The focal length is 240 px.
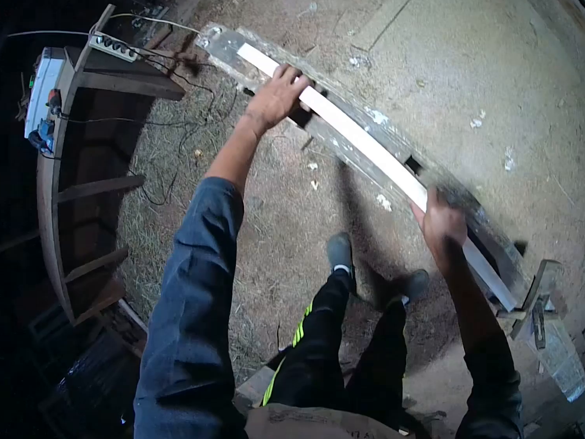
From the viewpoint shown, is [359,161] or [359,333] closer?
[359,161]

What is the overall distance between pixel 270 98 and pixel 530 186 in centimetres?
111.6

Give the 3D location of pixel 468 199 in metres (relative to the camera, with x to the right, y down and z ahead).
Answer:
(0.388, -0.046, 0.430)

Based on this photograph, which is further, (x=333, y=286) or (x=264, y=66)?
(x=333, y=286)

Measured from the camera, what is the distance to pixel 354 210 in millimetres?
1055

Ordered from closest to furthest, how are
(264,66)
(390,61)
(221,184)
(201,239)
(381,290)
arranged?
(201,239)
(221,184)
(264,66)
(390,61)
(381,290)

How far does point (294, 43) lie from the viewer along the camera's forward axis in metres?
0.914

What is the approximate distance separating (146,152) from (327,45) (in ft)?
4.067

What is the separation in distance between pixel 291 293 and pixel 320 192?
1.878ft

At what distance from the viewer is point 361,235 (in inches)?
42.10

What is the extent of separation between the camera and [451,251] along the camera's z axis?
33.8 cm

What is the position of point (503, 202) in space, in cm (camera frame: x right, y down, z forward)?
(89.8, -7.5, 74.1)

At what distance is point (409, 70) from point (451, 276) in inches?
34.23

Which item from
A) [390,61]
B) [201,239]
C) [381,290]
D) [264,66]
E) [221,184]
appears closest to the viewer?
[201,239]

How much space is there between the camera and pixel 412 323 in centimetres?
105.9

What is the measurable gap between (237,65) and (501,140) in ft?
3.368

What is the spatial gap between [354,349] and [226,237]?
1.229m

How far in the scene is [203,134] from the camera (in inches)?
46.35

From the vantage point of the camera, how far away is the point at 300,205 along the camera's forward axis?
3.693 ft

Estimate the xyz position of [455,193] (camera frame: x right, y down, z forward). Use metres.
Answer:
(0.352, -0.058, 0.438)

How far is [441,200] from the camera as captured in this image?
373mm

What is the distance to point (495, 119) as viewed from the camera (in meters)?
0.672
